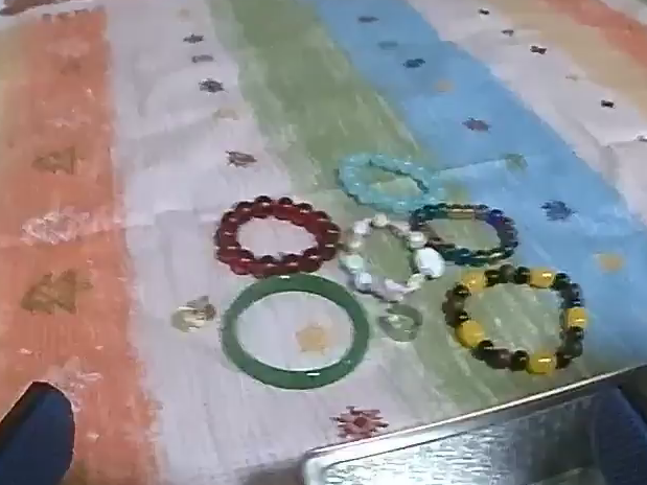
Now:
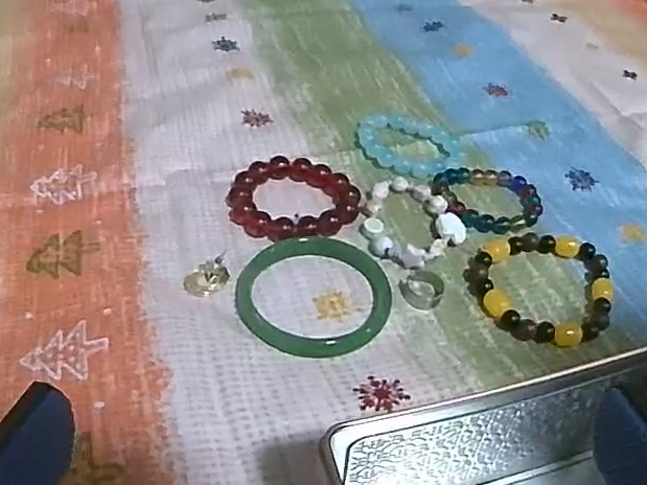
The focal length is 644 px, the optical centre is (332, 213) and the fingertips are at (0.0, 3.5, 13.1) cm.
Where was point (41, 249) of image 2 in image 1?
[36, 287]
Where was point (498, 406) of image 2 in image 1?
[466, 434]
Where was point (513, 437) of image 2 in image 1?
[485, 461]
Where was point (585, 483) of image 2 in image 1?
out of view
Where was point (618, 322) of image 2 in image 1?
[592, 348]
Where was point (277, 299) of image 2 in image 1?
[261, 334]
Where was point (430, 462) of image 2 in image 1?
out of view
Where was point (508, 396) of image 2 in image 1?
[476, 425]
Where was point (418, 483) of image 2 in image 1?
out of view
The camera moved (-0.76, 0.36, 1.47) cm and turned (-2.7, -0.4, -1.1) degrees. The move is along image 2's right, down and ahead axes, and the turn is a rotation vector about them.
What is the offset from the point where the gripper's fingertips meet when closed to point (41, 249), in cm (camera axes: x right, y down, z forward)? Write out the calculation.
Match in image 1: (36, 287)
Lens distortion: too large to triangulate
Estimated depth ≈ 32.3 cm
Right of the camera ≈ -15.8 cm
Down from the camera ≈ 1.9 cm
Offset = (right, down, depth) - fingertips = (-15.8, 1.9, 32.3) - (0.0, 3.5, 13.1) = (-15.8, -1.6, 19.2) cm
Between the fingers? no
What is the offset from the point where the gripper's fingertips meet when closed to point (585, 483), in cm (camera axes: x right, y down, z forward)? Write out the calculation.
Match in image 1: out of view, so can't triangulate
Estimated depth ≈ 23.2 cm
Right of the camera ≈ 10.4 cm
Down from the camera ≈ 11.0 cm
Offset = (right, down, depth) - fingertips = (10.4, 11.0, 23.2) - (0.0, 3.5, 13.1) = (10.4, 7.5, 10.1) cm
Between the fingers? no
